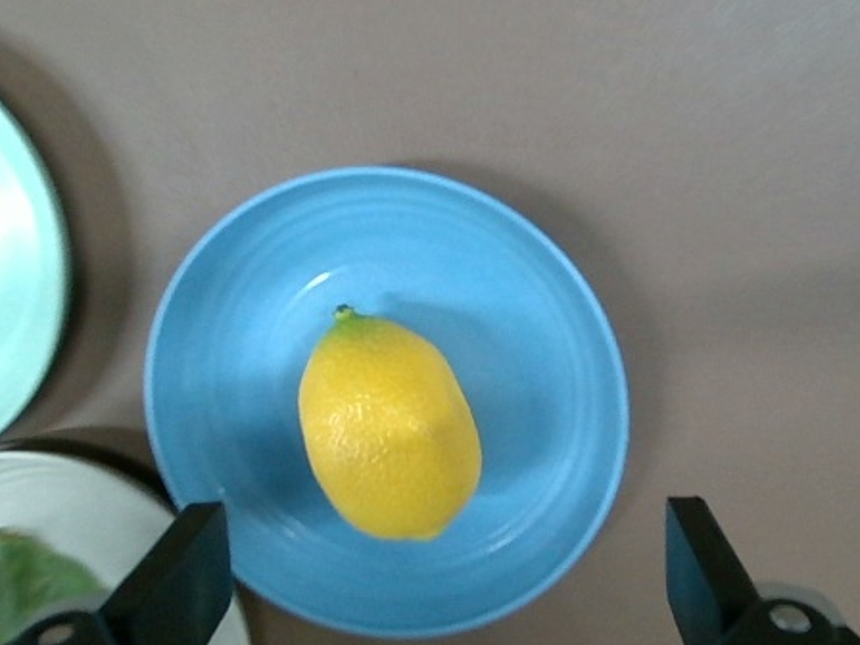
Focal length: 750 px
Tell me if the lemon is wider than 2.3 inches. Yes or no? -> Yes
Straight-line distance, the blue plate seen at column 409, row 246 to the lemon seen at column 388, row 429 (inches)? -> It comes to 3.0 inches.
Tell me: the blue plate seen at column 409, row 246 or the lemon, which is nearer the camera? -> The lemon sits closer.
